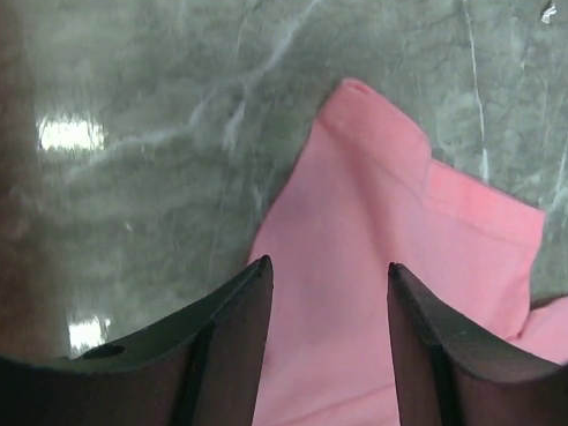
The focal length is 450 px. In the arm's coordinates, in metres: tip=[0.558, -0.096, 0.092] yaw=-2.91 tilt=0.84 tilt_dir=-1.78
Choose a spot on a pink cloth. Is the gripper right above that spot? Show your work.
Pink cloth: at (367, 202)
Spot straight below the gripper: (271, 235)
Offset right in the picture ≈ 0.050 m
Offset up in the picture ≈ 0.014 m
Picture right, in the arm's axes = (cos(yaw), sin(yaw)) = (cos(-2.91), sin(-2.91)) = (-0.973, -0.230)
Picture up, in the arm's axes = (-sin(yaw), cos(yaw)) = (0.230, -0.973)
Move = offset right × picture right + offset up × picture up = 0.050 × (-0.973, -0.230) + 0.014 × (0.230, -0.973) = (-0.045, -0.025) m
New position = tip + move = (0.558, -0.096) + (-0.045, -0.025) = (0.513, -0.121) m
Length of the move = √((-0.045)² + (-0.025)²) = 0.051 m
Lined up (within 0.02 m)? 0.051 ≥ 0.02, so no
